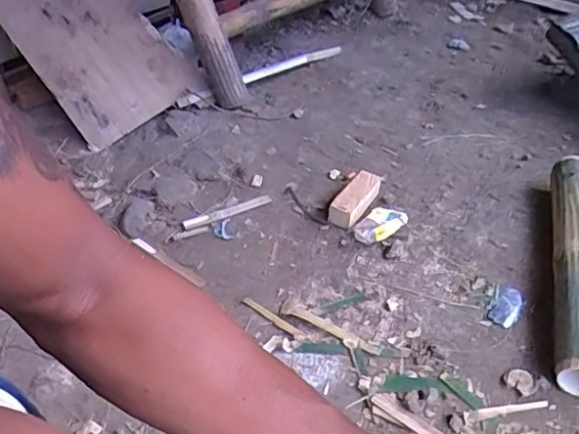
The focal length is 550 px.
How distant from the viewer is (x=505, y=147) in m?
1.37

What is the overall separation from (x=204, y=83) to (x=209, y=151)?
259 millimetres

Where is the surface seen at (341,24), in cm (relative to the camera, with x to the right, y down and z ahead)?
(20.1, -73.8, 209.6)

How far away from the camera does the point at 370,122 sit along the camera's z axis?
1406mm

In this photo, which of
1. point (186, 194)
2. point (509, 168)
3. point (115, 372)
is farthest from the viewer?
point (509, 168)

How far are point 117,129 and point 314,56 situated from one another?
69.0cm

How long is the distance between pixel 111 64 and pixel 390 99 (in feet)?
2.43

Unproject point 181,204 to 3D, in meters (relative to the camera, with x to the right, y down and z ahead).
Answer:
(-0.214, -0.024, 1.082)

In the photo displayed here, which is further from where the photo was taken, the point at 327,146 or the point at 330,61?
the point at 330,61

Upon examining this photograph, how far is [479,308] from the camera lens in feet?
2.78

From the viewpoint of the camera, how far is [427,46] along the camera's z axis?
2.10 m

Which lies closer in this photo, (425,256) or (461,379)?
(461,379)

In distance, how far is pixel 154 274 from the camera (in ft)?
1.10

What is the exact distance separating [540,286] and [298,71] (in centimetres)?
102.0

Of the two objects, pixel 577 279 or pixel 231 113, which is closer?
pixel 577 279

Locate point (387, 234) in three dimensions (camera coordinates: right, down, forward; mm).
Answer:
(178, 31, 988)

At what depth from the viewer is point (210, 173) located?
1.16 m

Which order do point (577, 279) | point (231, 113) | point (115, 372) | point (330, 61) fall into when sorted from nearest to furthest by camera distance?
point (115, 372) → point (577, 279) → point (231, 113) → point (330, 61)

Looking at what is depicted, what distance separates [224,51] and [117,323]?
1119 mm

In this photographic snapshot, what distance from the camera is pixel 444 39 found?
2126 mm

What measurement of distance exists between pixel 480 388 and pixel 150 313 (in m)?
0.56

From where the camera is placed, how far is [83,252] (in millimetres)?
318

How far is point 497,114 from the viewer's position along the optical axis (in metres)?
1.62
